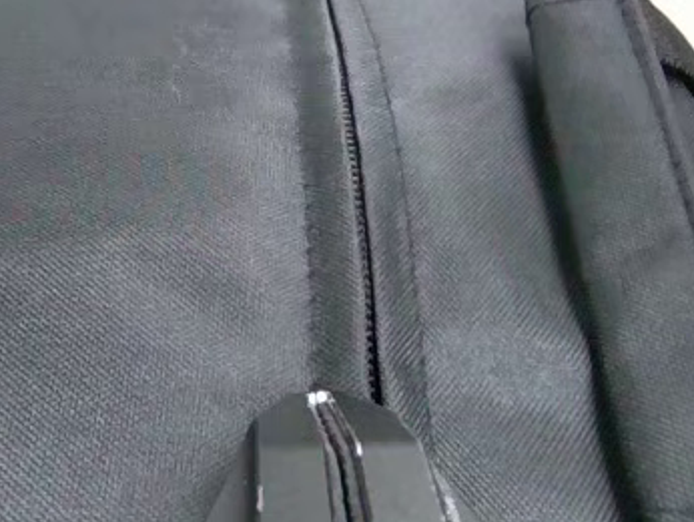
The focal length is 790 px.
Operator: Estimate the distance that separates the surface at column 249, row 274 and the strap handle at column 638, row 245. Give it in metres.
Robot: ~0.061 m
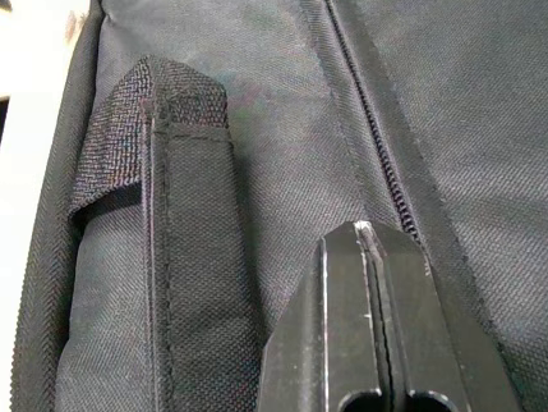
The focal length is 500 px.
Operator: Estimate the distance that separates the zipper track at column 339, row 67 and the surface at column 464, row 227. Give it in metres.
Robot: ~0.065 m
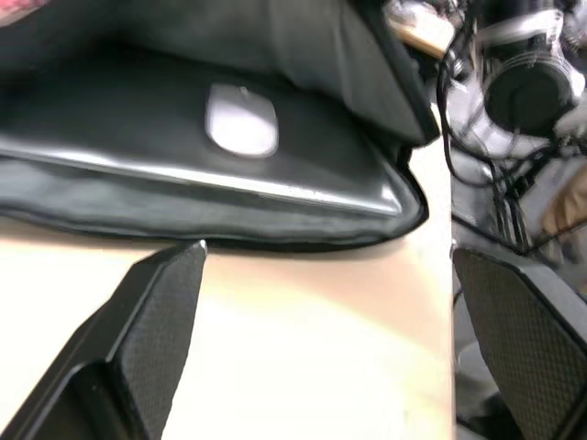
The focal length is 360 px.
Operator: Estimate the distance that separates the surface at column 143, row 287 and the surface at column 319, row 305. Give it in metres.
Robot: ~0.173 m
